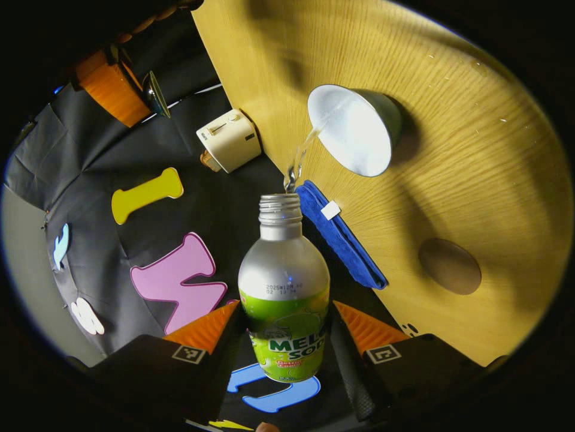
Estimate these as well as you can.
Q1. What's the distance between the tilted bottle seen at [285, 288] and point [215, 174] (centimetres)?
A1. 49.3

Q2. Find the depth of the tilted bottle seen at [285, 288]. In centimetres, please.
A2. 9.5

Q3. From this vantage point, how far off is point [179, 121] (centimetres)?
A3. 48.8

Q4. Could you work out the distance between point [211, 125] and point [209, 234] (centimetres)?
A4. 32.1

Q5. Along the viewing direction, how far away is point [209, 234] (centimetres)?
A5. 45.7

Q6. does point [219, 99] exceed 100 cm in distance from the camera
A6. No

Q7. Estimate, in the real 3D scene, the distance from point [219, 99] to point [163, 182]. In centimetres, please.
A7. 36.0

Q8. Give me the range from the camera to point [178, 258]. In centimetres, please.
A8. 42.3

